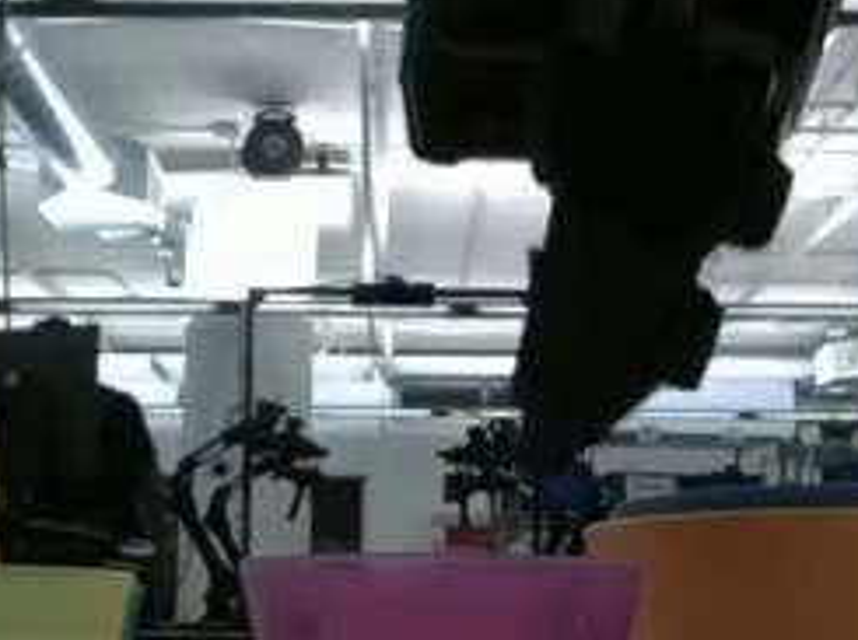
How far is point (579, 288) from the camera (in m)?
0.270
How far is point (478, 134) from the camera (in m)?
0.338
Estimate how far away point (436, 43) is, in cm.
30.8
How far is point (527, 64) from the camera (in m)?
0.310
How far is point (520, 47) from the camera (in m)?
0.305
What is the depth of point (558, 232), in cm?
27.2
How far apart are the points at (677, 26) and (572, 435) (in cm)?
10.3
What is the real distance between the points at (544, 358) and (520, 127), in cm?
9.9
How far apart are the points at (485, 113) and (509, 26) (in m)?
0.028
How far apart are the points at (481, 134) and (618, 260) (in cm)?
8.9
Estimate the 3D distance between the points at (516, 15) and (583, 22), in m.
0.018
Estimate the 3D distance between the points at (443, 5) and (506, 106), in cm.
3.5
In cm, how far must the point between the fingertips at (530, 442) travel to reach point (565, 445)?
1.9
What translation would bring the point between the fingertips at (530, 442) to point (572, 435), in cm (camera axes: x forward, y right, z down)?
1.7, 1.3, -0.3
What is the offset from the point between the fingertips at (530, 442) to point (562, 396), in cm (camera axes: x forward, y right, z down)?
-1.9, 0.5, -1.0
